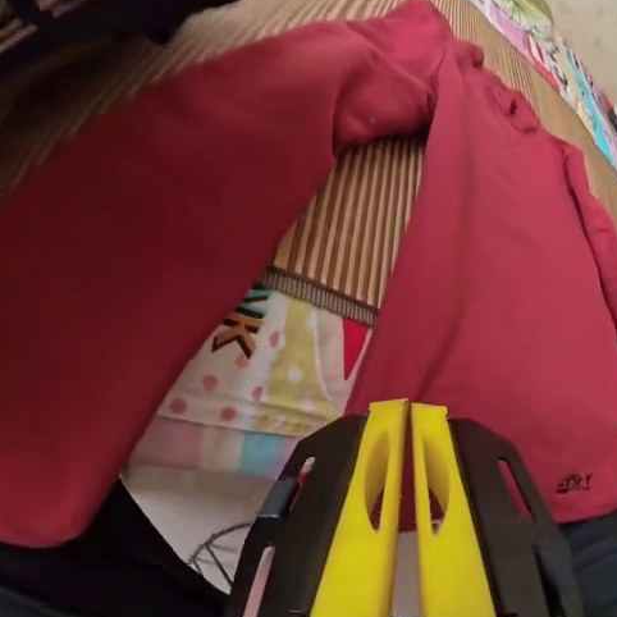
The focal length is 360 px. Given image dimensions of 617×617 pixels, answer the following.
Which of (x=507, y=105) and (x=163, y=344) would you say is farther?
(x=507, y=105)

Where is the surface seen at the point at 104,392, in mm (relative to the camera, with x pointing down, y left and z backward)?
(34, 102, -166)

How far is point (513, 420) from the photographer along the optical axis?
32.7 cm

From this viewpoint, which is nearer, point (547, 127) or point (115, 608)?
point (115, 608)

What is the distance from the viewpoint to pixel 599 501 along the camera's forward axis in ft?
1.32

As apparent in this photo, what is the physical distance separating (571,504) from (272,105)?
2.122ft

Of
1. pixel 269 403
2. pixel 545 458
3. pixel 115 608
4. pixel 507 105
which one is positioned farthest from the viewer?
pixel 507 105

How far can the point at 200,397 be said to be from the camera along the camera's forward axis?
23.4cm

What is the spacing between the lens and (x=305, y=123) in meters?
0.25

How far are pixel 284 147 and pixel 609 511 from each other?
696 mm

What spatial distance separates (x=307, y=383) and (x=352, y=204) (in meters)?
0.15

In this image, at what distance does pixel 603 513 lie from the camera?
0.40 m

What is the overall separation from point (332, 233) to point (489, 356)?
19.2cm

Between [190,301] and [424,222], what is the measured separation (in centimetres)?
20.6

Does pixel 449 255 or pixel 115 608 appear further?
pixel 449 255

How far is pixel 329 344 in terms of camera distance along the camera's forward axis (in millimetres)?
258

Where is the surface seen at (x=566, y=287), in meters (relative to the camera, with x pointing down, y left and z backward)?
(-0.053, -0.366, -0.443)

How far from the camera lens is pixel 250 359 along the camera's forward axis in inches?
9.51

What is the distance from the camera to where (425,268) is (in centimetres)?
29.4

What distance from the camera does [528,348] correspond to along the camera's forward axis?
1.177 feet

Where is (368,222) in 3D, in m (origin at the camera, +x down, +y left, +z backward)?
(-0.073, -0.046, -0.301)

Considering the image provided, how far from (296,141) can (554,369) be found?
38.8 centimetres

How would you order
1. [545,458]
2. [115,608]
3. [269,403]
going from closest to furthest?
[115,608] < [269,403] < [545,458]
